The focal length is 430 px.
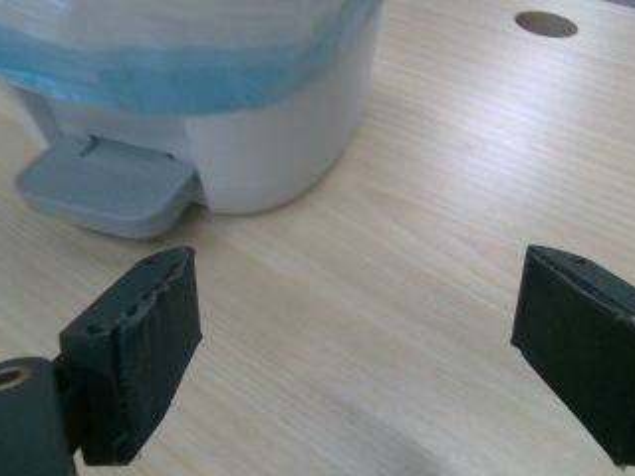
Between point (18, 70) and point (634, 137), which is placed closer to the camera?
point (18, 70)

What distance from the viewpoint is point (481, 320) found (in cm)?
17.4

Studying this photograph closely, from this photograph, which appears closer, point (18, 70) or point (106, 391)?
point (106, 391)

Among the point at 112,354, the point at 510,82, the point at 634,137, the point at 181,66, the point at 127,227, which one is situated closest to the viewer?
the point at 112,354

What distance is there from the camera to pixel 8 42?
0.134 meters

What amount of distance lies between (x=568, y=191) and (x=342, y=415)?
6.54 inches

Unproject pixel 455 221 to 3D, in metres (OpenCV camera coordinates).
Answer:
(0.066, -0.008, 0.207)

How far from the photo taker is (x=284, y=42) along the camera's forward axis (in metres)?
0.145

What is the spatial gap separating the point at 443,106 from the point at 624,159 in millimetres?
105

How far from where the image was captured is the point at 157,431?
5.66 inches

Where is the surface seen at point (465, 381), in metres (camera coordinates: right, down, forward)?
(0.054, 0.053, 0.158)

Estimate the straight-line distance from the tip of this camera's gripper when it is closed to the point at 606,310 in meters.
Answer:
0.057

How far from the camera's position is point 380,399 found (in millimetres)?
153

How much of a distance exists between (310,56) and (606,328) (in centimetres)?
13.0

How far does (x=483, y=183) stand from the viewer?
0.737 ft

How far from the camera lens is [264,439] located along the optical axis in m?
0.143

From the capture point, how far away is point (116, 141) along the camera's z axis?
0.191 meters

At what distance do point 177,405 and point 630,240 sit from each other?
0.693ft

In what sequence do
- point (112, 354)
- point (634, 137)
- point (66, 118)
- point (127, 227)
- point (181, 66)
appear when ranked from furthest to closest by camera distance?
1. point (634, 137)
2. point (66, 118)
3. point (127, 227)
4. point (181, 66)
5. point (112, 354)

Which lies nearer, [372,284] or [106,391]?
[106,391]

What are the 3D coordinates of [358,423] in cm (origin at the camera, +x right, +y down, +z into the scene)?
(1.4, 6.4, 14.8)

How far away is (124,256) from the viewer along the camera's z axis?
19.1 cm

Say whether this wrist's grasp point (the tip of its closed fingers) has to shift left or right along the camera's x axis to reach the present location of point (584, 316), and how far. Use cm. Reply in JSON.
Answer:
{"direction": "right", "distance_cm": 3.8}

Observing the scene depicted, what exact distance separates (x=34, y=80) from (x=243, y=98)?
0.227 feet

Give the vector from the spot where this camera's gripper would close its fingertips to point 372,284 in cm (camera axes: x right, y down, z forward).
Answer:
(1.5, 1.3, 7.1)

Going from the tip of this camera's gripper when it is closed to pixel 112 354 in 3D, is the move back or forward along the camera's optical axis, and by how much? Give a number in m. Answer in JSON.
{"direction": "back", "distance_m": 0.050}

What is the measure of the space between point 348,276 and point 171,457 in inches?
3.70
